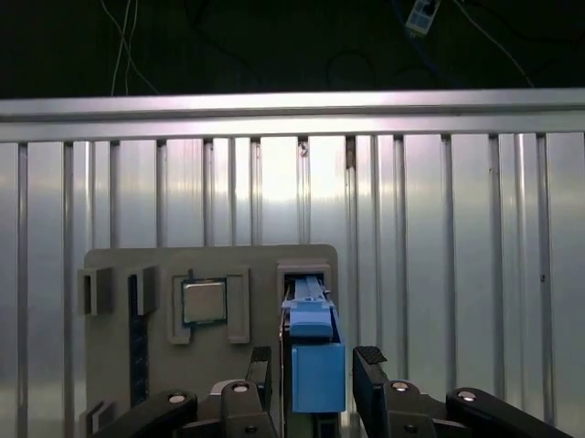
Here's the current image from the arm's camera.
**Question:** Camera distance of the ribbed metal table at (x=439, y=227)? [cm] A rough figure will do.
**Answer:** 30 cm.

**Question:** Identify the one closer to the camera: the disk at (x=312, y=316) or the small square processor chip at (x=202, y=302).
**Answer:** The disk.

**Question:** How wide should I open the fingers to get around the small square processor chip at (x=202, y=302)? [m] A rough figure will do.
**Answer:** 0.03 m.

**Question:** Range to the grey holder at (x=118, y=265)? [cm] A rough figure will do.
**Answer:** 29 cm.

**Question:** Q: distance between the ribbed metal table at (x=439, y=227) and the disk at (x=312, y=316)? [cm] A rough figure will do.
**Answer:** 20 cm.

